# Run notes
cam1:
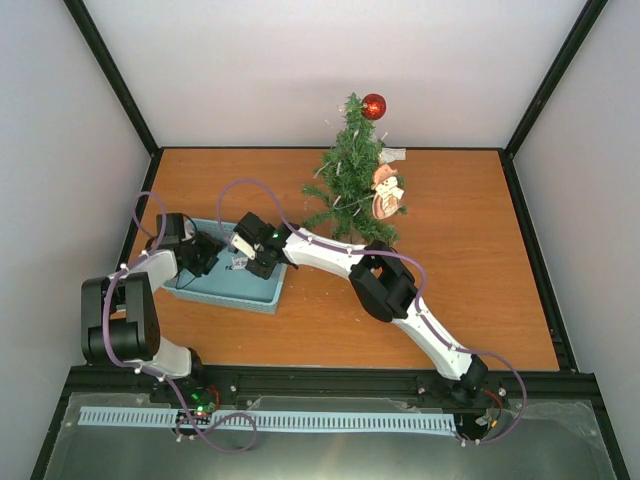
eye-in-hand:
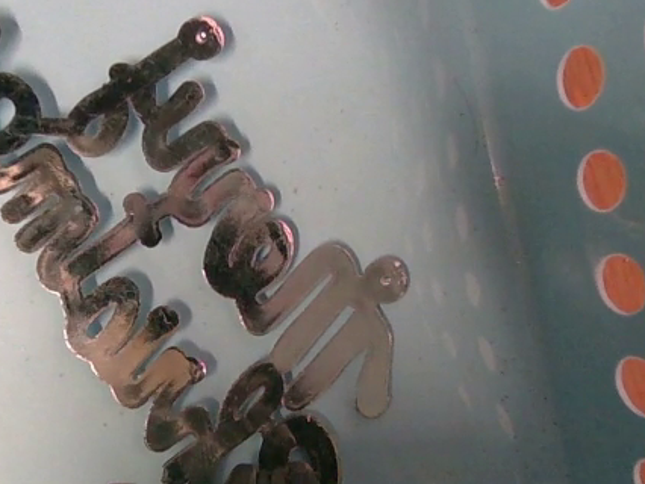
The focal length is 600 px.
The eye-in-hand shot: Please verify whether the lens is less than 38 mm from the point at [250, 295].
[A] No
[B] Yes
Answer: [A]
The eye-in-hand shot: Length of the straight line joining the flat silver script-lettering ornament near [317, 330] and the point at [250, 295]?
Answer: 12 mm.
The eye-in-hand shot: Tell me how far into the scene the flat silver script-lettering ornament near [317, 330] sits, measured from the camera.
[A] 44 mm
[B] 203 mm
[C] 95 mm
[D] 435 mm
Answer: [C]
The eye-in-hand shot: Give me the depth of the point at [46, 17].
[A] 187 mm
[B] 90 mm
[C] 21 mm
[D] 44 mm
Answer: [B]
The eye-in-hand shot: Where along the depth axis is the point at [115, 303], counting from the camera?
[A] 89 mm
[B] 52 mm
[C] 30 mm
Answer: [A]
